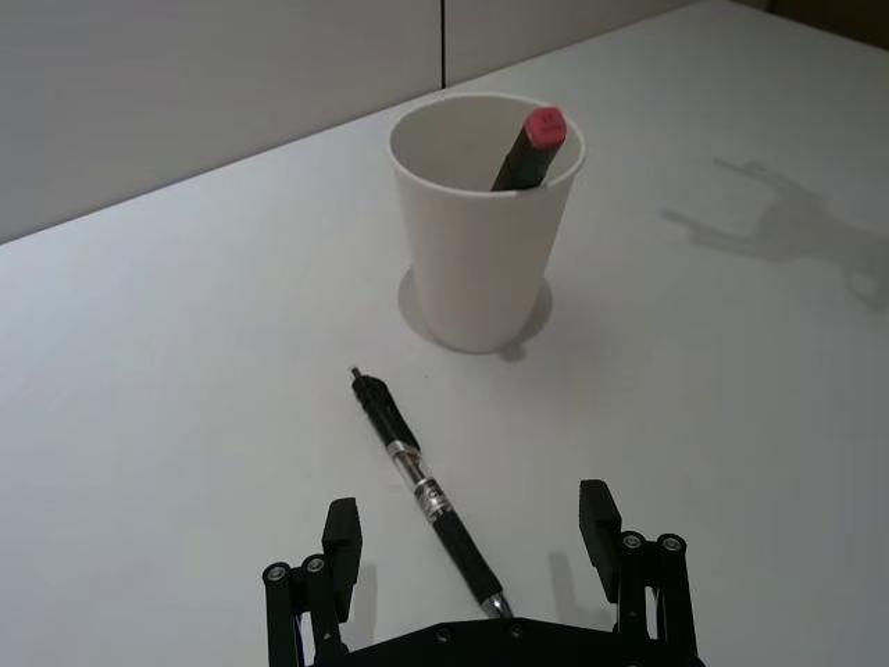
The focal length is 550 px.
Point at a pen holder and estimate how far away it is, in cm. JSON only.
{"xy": [479, 250], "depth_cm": 23.8}
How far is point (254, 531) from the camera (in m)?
0.238
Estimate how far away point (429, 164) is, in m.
0.271
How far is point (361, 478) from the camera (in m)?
0.256
